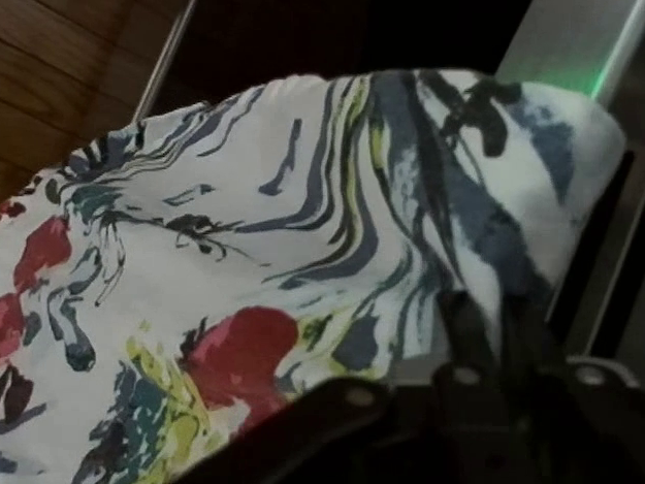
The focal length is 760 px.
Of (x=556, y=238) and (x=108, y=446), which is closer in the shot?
(x=556, y=238)

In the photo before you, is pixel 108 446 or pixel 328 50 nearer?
pixel 108 446

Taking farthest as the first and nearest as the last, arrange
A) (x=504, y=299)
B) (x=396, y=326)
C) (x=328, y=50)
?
(x=328, y=50), (x=396, y=326), (x=504, y=299)

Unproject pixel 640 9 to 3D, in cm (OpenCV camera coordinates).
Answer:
(7.8, -5.7, 18.5)

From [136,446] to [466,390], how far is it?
0.157 m

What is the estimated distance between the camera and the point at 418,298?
18.1 centimetres

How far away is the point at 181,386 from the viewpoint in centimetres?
24.1

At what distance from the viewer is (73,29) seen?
2.788 feet

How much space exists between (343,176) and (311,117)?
0.038 meters

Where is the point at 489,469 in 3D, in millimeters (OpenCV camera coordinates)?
(21, 29, 94)

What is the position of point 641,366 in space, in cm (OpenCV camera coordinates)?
(8.2, 3.2, 19.2)

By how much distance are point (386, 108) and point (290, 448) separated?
0.132 m

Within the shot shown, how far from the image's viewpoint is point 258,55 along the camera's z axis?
37.46 inches

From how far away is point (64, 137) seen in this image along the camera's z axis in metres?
0.860

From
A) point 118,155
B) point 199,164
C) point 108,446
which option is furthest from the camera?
point 118,155

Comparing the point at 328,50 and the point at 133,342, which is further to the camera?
the point at 328,50

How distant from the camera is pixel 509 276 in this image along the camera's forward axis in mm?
171

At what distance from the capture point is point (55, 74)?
846 millimetres

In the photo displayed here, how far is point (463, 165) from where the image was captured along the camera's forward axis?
0.608ft

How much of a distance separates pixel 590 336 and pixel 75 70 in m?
0.769

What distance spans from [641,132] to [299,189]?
10.5cm

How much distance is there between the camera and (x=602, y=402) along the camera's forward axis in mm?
116

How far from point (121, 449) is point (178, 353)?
39mm
